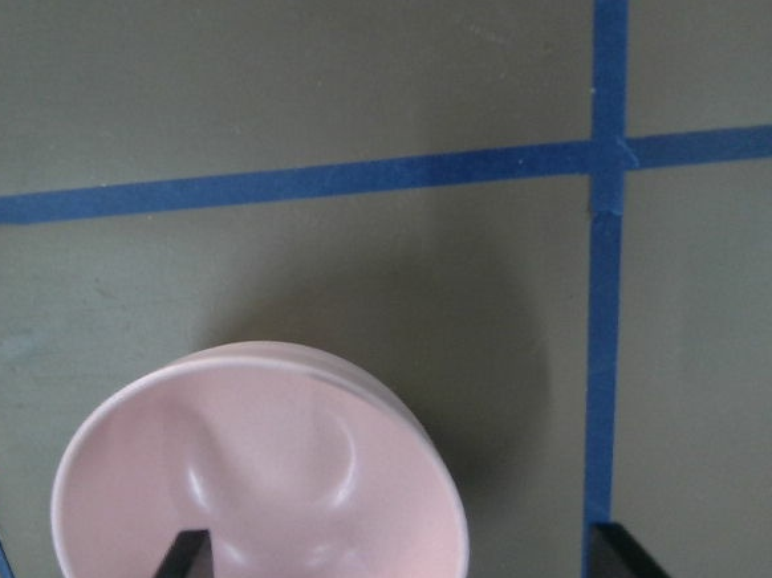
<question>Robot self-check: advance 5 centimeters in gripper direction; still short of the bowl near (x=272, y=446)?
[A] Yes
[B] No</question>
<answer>A</answer>
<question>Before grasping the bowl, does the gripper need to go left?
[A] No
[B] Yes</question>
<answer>B</answer>
